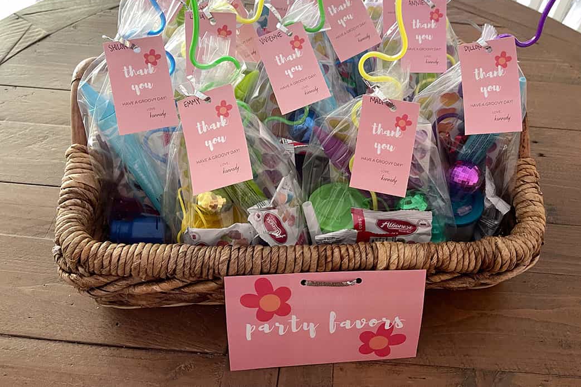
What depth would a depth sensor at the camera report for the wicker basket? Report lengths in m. 0.590 metres
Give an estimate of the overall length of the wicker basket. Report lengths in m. 0.390 metres
